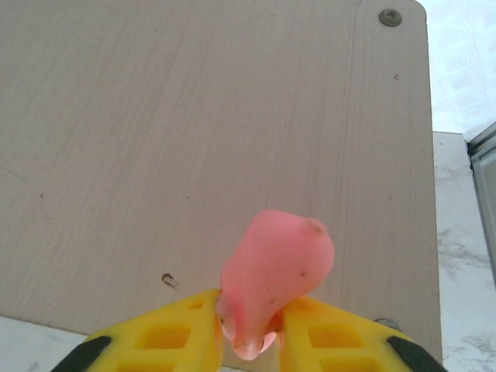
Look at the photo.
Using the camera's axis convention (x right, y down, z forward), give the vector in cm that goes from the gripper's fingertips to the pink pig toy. 0.8, -1.5, -1.0
